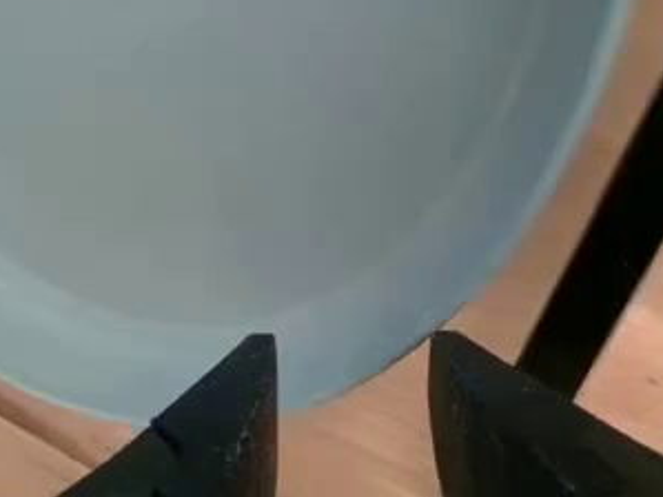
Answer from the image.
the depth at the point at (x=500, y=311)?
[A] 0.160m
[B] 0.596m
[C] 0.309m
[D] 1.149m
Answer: [C]
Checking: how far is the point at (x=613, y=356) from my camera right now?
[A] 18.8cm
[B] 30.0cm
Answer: [B]
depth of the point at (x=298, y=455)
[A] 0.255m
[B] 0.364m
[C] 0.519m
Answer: [B]
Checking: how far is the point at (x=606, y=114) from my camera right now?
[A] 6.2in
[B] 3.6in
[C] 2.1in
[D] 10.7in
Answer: [D]
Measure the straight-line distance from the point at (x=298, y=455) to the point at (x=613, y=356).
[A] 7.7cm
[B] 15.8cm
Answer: [B]
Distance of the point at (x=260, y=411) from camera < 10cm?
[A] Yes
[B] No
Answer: [A]
